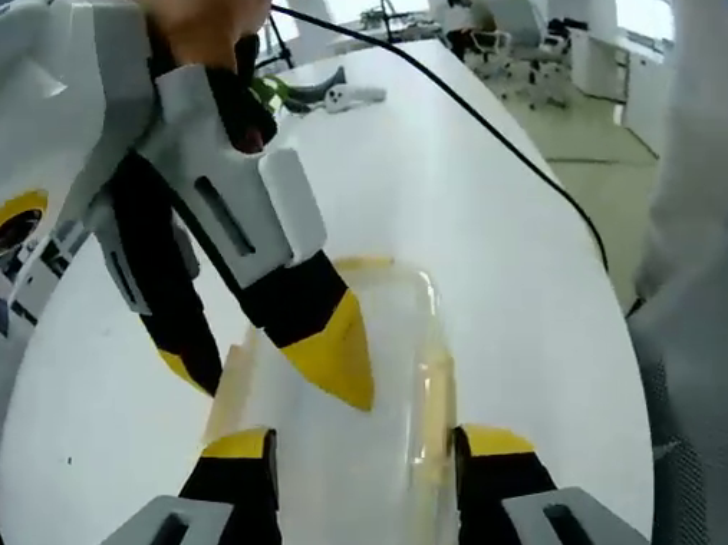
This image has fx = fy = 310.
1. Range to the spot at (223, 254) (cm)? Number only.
7.9
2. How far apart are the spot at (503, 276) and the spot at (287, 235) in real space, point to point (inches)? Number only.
8.1
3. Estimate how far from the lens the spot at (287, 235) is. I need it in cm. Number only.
7.9
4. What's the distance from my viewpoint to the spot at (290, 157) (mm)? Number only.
77
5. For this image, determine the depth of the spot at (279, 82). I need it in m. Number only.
0.506
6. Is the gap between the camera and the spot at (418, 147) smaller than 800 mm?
Yes.
